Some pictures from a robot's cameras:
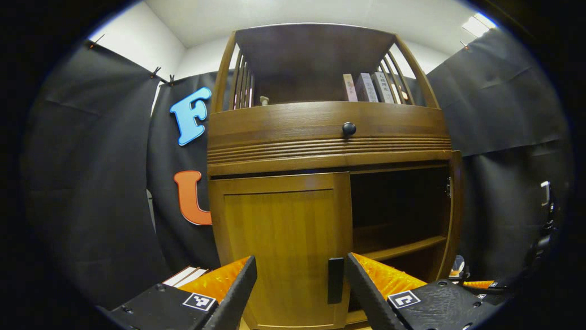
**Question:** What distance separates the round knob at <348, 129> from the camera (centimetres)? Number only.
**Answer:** 31.5

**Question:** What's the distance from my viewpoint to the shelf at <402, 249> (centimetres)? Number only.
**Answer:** 30.4

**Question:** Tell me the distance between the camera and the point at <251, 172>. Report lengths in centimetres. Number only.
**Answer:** 32.5

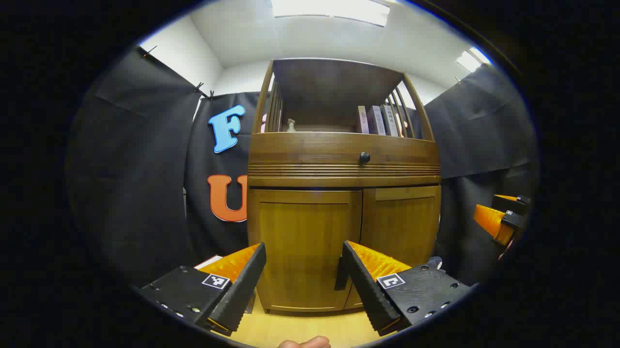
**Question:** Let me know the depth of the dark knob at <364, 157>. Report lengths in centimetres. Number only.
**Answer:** 34.4

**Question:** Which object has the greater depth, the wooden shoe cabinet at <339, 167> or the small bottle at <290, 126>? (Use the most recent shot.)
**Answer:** small bottle

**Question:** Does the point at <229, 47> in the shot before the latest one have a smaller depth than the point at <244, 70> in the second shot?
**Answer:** Yes

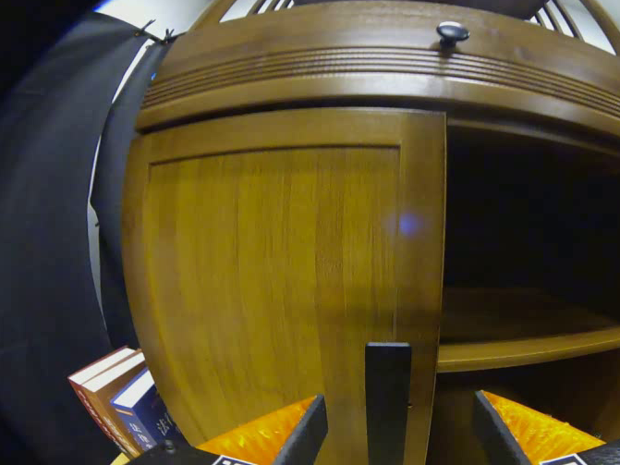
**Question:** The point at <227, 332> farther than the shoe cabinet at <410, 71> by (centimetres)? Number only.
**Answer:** 5.6

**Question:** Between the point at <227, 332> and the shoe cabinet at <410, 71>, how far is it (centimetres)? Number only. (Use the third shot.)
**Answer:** 27.1

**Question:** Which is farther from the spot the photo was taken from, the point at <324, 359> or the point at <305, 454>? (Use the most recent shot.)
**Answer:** point at <324, 359>

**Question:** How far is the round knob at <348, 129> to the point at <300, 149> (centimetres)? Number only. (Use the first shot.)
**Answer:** 9.9

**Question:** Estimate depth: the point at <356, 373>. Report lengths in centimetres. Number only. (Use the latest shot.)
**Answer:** 21.2

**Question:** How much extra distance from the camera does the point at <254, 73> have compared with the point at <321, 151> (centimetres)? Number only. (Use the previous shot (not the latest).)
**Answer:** 84.1

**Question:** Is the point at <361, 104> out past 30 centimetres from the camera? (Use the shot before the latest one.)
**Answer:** Yes

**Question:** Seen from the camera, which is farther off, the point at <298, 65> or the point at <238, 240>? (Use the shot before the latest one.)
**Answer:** point at <238, 240>

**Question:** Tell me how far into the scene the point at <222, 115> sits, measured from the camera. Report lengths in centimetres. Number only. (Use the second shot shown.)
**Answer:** 78.5

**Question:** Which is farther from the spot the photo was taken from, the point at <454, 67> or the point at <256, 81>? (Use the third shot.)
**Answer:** point at <256, 81>

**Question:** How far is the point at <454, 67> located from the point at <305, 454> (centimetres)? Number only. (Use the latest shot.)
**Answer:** 28.4

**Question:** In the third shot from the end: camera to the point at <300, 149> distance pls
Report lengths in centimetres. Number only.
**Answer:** 32.3

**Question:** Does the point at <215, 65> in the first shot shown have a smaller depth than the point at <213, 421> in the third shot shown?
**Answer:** No

